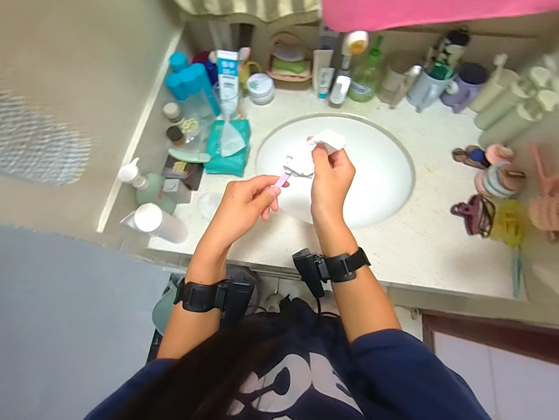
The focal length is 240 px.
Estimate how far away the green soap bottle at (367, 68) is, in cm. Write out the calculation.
Edges: (378, 35), (361, 102)
Actual size ~ 19.0 cm
Size in the image = sqrt((378 - 361)**2 + (102 - 35)**2) = 69 px
Distance from the camera = focal length * actual size / size in the image = 240 * 19.0 / 69 = 66.1 cm
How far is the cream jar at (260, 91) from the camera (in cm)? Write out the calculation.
Edges: (261, 72), (261, 105)
Actual size ~ 9.7 cm
Size in the image = 105 - 72 = 33 px
Distance from the camera = focal length * actual size / size in the image = 240 * 9.7 / 33 = 70.5 cm
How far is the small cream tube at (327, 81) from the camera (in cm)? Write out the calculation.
Edges: (328, 67), (320, 99)
Actual size ~ 9.4 cm
Size in the image = sqrt((328 - 320)**2 + (99 - 67)**2) = 33 px
Distance from the camera = focal length * actual size / size in the image = 240 * 9.4 / 33 = 68.4 cm
